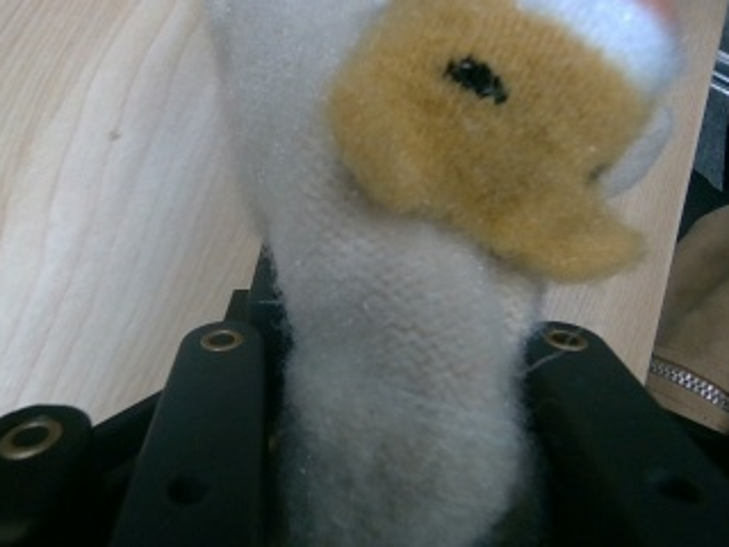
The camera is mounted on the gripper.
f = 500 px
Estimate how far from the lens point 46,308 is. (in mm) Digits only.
171
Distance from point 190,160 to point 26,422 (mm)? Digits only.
150
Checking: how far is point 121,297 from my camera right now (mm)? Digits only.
176
